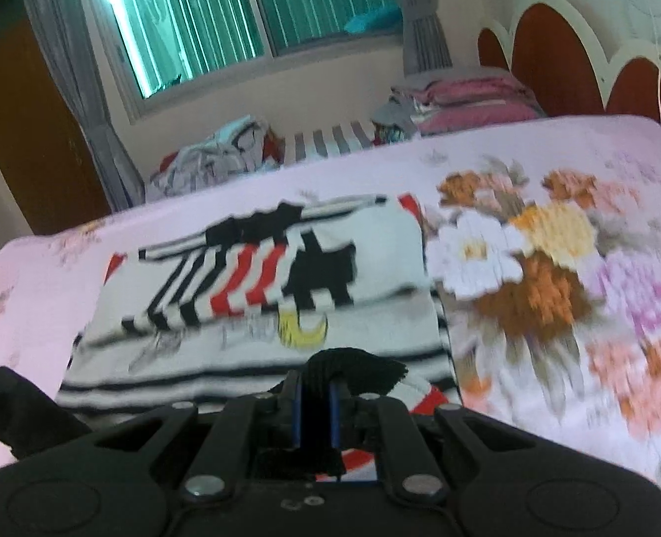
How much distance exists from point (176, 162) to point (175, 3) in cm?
139.2

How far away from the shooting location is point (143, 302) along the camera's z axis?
1.433 ft

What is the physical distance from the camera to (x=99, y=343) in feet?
1.300

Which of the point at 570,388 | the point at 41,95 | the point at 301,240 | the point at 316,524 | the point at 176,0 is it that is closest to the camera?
the point at 316,524

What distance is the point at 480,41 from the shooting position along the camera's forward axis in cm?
157.0

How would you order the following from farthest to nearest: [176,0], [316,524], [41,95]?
[176,0] → [41,95] → [316,524]

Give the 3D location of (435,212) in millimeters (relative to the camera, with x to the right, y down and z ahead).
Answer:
(138, -74, 467)

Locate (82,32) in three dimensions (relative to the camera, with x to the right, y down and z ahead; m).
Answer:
(-1.361, -1.361, 1.389)

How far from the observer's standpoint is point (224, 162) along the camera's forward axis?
1499 mm

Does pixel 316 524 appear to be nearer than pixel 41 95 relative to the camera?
Yes

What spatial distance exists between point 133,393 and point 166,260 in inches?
9.64

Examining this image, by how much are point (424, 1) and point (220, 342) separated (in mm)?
1944

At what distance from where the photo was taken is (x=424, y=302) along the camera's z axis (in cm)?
33.4

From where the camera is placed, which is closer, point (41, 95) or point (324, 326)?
point (324, 326)

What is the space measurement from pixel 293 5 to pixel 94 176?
5.123ft

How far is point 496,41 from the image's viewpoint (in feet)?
4.629

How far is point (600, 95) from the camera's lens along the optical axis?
33.76 inches

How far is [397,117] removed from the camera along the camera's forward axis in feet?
4.057

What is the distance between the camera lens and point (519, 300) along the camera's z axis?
0.318m

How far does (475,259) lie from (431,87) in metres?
0.930

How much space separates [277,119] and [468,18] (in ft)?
3.971

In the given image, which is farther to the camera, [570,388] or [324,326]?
[324,326]

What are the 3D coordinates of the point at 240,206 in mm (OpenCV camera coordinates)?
(-153, -106, 609)
